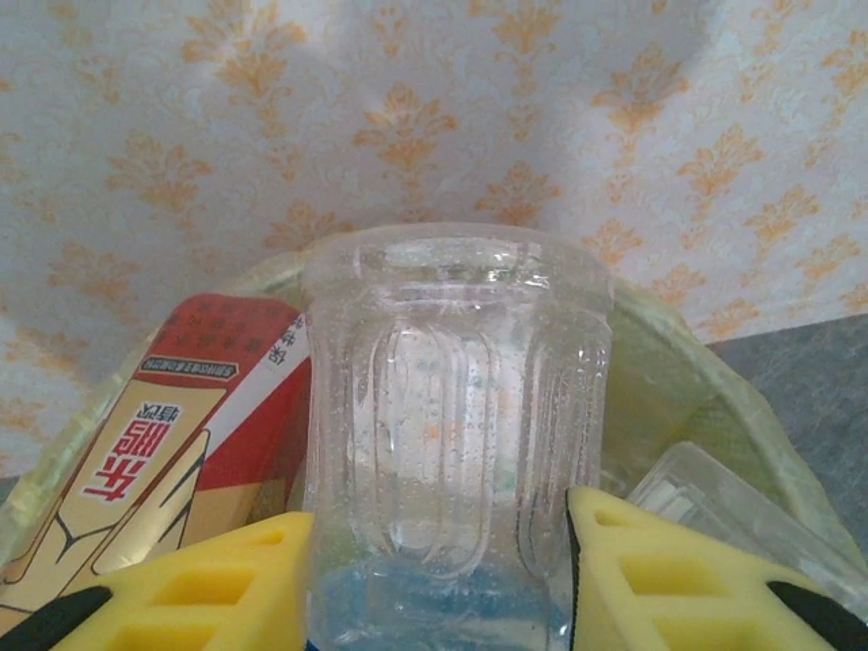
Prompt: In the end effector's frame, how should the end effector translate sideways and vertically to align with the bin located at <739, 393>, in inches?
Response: You'd move 4.2 inches right and 1.2 inches down.

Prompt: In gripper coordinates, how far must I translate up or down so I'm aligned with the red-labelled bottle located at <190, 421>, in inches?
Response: The gripper should go 1.0 inches down.

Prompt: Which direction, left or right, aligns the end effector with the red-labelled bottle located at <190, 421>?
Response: Going by the photo, left.

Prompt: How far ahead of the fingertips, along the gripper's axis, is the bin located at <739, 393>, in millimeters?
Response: Estimated 90 millimeters.

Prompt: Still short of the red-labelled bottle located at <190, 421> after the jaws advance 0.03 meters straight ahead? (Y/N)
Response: Y

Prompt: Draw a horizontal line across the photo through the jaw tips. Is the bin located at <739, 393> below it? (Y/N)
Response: N.

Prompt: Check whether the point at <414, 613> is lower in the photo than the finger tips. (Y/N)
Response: Y.

